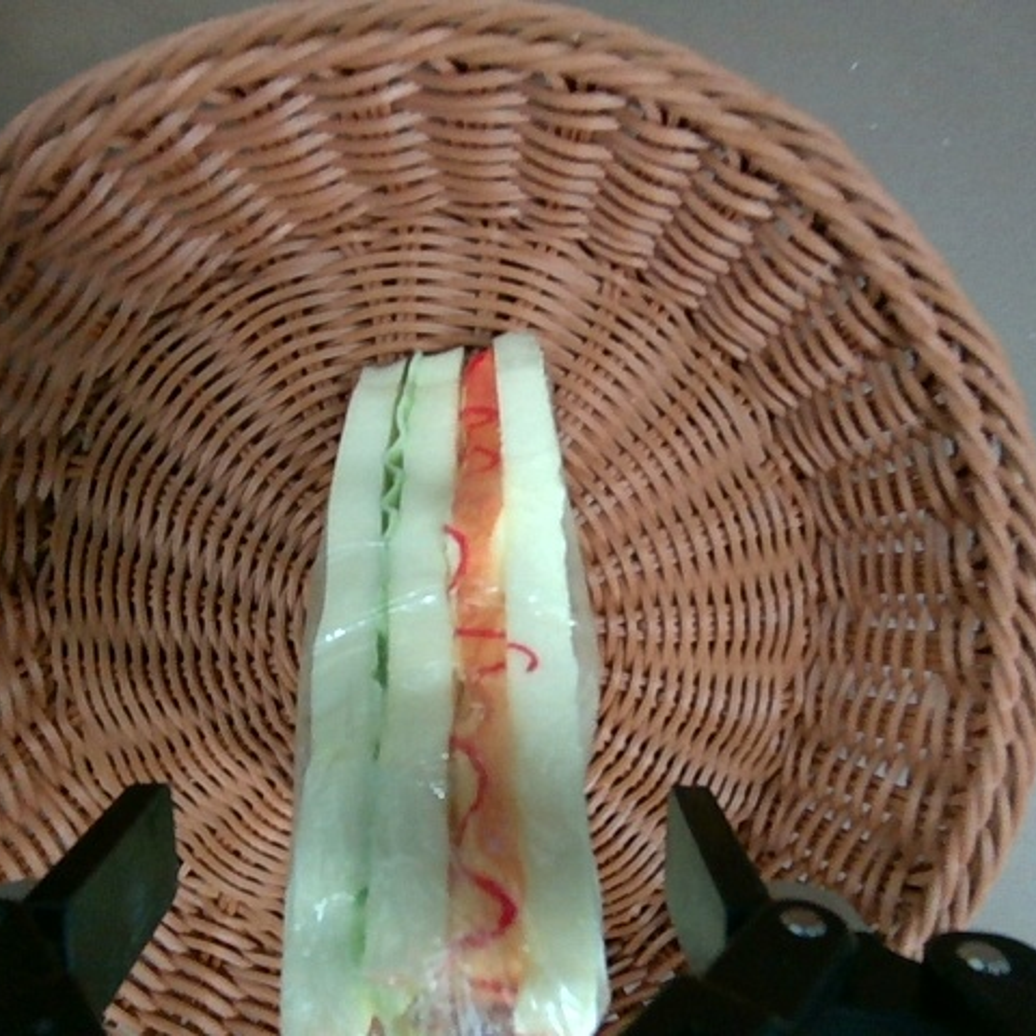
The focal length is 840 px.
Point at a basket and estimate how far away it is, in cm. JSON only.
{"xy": [52, 497], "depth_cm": 22.9}
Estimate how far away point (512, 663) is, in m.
0.152
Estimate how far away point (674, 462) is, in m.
0.225
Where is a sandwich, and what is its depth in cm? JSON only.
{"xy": [447, 713], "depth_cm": 14.4}
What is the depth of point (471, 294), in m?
0.217
